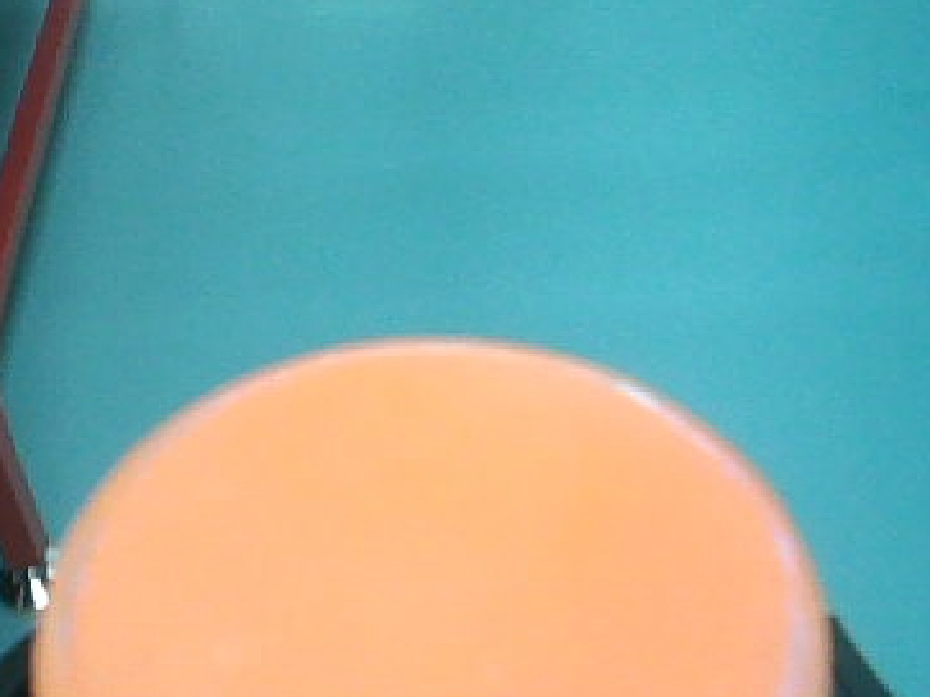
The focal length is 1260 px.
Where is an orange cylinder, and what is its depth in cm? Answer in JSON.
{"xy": [434, 657], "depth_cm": 8.0}
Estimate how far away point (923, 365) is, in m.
1.565
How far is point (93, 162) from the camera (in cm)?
193.4
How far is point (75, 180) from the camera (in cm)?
190.3
